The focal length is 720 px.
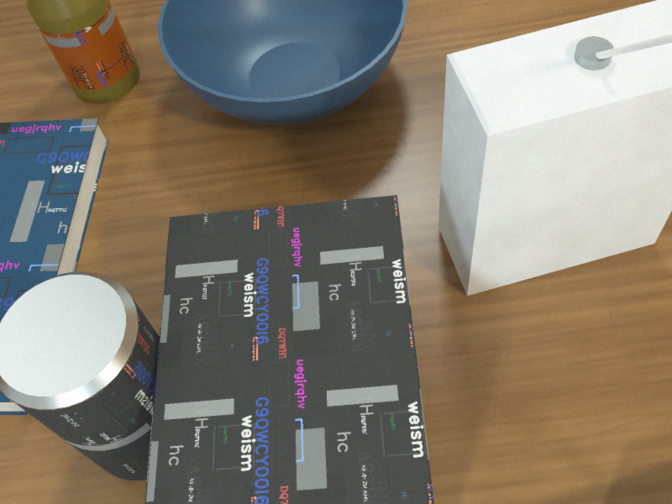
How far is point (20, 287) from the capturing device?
1.463ft

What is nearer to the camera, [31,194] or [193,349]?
[193,349]

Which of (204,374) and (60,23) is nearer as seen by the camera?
(204,374)

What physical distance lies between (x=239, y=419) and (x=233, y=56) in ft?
1.093

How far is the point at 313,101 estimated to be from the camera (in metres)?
0.456

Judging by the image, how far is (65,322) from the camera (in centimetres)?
31.4

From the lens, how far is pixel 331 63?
550 millimetres

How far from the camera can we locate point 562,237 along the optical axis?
407 millimetres

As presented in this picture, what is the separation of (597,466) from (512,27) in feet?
1.108

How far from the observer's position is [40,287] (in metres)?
0.325

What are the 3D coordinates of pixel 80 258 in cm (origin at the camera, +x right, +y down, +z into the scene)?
(-17.0, 0.4, 48.1)

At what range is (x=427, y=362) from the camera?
1.375 feet

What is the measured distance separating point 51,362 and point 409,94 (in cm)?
32.9

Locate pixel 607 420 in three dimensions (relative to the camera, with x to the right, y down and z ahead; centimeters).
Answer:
(14.7, 9.1, 39.2)

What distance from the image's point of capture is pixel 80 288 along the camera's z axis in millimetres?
323

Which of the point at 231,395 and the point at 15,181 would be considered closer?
the point at 231,395

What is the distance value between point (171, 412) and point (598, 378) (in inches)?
9.30
